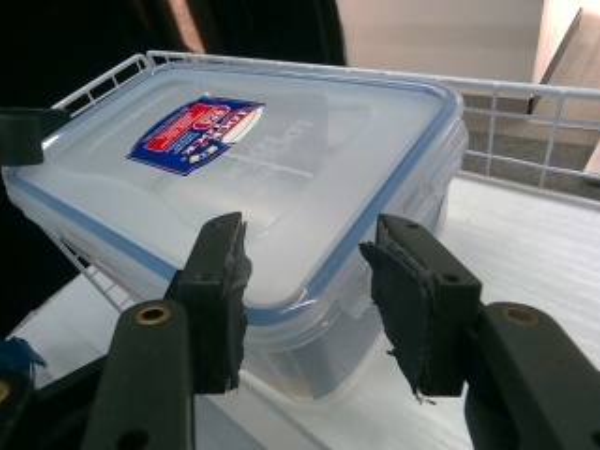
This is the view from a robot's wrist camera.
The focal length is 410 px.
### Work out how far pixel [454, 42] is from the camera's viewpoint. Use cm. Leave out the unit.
154.7

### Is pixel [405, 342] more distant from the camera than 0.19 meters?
No

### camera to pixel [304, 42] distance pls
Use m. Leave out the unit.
1.346

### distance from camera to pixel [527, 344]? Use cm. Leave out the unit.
6.4

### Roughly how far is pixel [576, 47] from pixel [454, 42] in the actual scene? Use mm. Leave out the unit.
528

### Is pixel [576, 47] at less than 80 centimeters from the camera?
No

